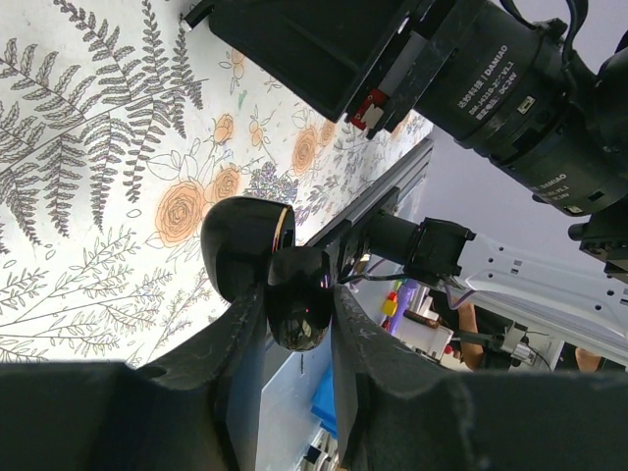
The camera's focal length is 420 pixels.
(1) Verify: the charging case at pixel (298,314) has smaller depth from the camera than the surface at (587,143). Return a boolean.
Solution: True
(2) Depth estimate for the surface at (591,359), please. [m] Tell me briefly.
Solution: That's 1.007 m.
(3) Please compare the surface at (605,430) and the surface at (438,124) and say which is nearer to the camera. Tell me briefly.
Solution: Pretty sure it's the surface at (605,430).
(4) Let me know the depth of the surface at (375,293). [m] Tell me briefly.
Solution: Estimated at 0.854 m.
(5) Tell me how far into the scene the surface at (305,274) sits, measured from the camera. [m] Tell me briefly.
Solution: I'd say 0.126 m.
